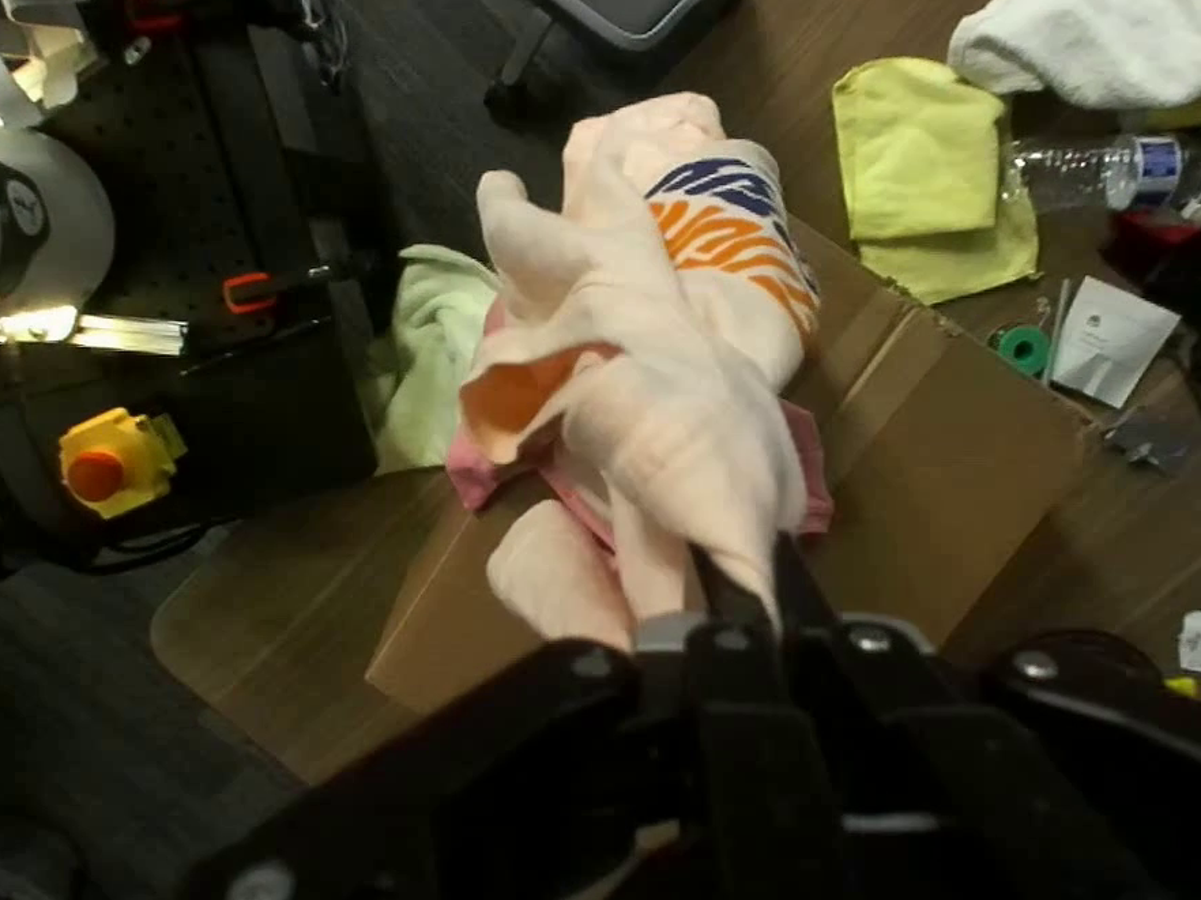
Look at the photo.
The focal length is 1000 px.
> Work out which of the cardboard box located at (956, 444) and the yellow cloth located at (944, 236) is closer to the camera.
It looks like the cardboard box is nearer.
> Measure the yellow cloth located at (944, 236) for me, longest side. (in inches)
Best guess, 8.8 inches.
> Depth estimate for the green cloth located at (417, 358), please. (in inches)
37.2 inches, roughly.
